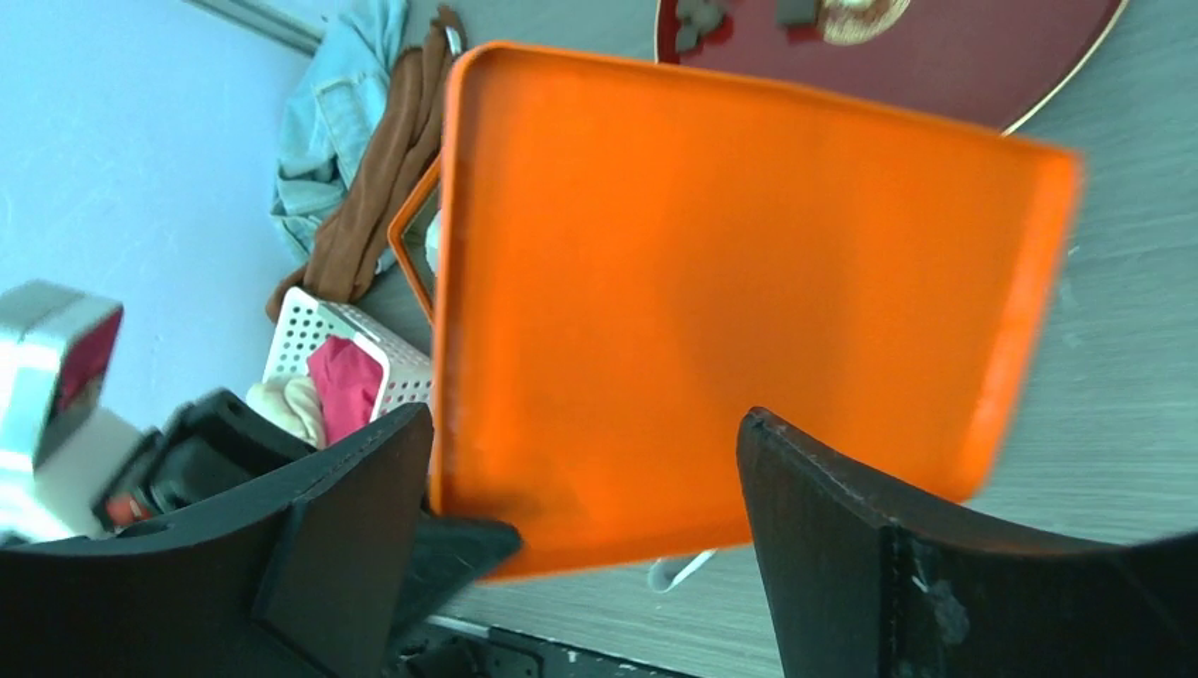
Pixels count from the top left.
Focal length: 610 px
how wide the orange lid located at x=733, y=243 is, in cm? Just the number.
18.8

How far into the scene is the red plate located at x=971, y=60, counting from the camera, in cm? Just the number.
37.9

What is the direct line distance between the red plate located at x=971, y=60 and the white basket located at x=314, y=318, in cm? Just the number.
65.8

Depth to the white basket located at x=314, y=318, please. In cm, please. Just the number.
69.8

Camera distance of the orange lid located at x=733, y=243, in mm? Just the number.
231

